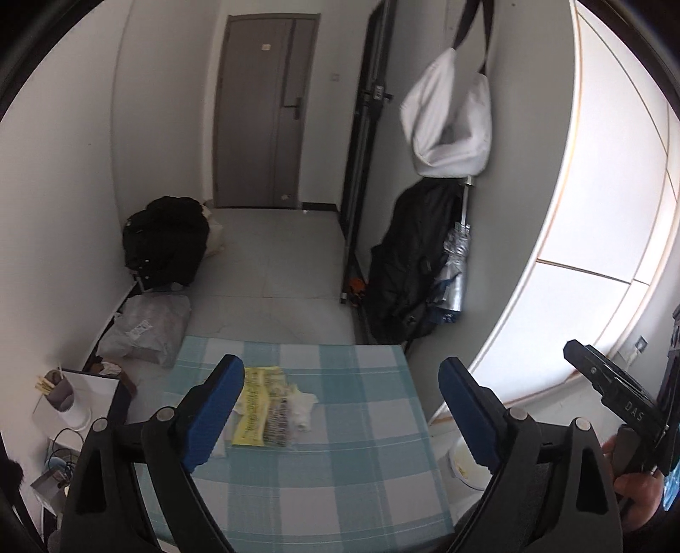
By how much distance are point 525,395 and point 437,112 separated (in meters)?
0.965

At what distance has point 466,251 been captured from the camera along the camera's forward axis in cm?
52.9

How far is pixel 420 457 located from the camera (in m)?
0.331

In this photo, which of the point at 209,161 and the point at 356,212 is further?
the point at 209,161

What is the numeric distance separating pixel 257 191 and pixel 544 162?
2446mm

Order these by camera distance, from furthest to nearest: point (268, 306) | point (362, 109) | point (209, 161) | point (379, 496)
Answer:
1. point (209, 161)
2. point (362, 109)
3. point (268, 306)
4. point (379, 496)

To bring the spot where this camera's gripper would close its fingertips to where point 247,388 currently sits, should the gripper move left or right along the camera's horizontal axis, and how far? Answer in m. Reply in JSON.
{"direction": "left", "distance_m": 0.139}

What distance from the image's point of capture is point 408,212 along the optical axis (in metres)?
0.555

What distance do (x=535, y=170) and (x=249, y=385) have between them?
1.945ft

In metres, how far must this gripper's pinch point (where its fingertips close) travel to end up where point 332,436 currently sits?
0.295

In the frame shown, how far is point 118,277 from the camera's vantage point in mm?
934

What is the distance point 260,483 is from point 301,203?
2.474m

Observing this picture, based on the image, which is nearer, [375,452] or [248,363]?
[375,452]

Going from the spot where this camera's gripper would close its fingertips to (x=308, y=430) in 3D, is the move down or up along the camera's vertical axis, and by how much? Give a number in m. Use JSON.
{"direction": "down", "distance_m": 0.177}

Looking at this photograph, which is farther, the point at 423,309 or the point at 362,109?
the point at 362,109

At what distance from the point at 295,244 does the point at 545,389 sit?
1735 mm

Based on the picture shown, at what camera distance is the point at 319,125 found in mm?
2040

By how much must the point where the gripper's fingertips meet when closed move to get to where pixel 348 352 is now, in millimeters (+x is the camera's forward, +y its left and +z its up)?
(369, -19, -87)

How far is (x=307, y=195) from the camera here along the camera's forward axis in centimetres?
242.9

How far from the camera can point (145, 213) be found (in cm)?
94.6

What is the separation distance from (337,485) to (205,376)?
28.4 centimetres

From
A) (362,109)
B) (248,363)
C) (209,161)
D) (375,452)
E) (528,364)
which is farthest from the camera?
(209,161)

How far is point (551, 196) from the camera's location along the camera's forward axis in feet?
0.981

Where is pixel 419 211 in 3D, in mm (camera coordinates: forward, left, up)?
(526, -172, 168)

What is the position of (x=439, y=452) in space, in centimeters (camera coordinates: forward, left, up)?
(68.6, -32.5, -52.7)

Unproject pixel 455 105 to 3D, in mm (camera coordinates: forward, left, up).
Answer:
(414, -249, 394)

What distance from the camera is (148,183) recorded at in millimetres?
1146
